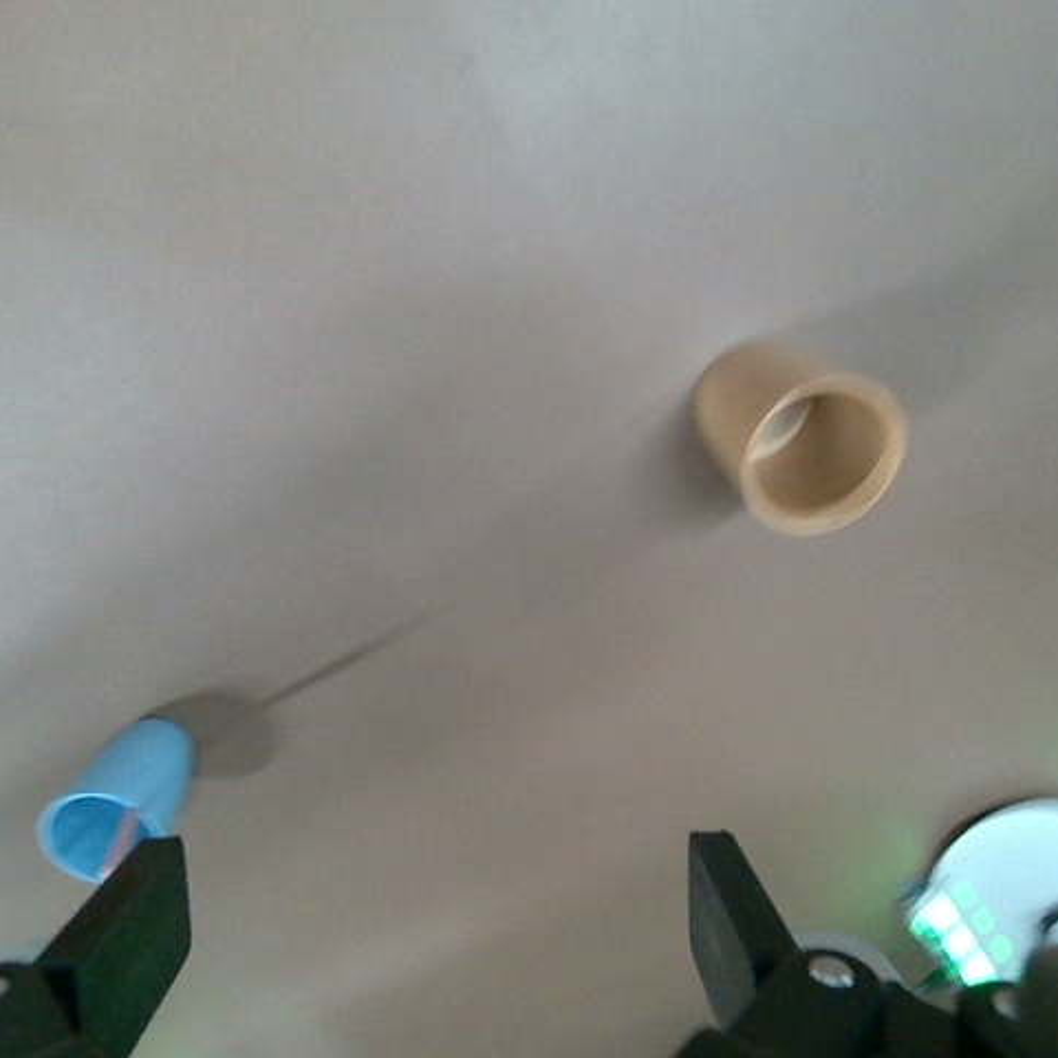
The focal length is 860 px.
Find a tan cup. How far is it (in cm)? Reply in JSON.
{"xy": [807, 435], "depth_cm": 52.4}
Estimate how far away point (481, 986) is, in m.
0.756
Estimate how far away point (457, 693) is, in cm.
63.7
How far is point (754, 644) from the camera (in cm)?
62.0
